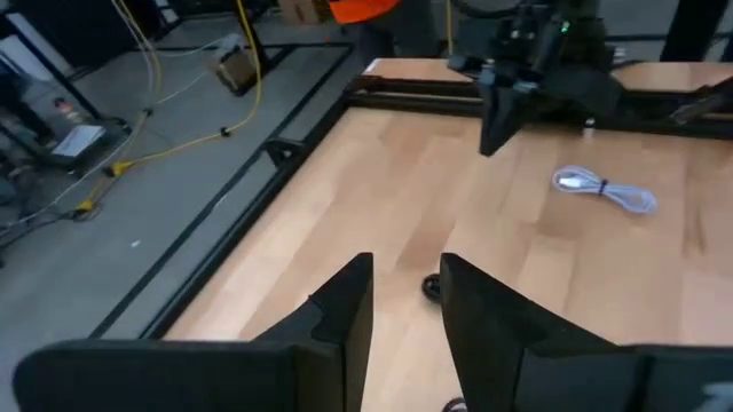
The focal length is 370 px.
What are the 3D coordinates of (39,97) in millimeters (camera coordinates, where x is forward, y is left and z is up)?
(3243, 2921, 989)

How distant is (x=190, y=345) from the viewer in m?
0.036

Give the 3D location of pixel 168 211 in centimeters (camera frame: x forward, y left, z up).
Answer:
(215.6, 117.5, -0.9)

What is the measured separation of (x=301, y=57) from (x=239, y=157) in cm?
132.9

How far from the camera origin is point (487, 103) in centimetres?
39.9

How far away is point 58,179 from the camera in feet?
8.950

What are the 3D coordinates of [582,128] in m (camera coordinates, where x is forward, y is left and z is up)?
(0.527, -0.304, 0.116)

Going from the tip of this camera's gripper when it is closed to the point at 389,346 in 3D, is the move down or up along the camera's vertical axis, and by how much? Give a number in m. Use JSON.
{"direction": "down", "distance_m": 0.127}

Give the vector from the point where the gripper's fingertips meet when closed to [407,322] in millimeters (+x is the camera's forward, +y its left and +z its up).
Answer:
(296, -31, -104)

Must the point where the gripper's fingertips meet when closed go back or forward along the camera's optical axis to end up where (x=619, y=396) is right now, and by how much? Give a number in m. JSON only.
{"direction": "back", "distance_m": 0.070}

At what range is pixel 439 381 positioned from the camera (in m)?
0.361

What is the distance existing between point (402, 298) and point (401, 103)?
0.376 meters

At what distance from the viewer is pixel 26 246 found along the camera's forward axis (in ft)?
7.354

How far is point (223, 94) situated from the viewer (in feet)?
10.184

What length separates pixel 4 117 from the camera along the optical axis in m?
2.802

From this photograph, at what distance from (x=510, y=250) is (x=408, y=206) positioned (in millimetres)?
148

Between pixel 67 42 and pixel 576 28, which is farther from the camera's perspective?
pixel 67 42

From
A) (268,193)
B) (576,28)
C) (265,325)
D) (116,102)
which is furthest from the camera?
(116,102)

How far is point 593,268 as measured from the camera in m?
0.390

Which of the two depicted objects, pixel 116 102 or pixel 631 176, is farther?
pixel 116 102

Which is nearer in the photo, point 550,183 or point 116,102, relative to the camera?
point 550,183

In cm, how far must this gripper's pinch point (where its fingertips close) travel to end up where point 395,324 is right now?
31.7

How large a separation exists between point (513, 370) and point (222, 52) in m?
3.543

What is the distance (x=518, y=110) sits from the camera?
1.252 feet

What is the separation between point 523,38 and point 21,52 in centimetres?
428.2

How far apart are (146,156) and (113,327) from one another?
1.449m

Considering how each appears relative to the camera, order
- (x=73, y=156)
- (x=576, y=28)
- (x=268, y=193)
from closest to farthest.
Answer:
1. (x=576, y=28)
2. (x=268, y=193)
3. (x=73, y=156)
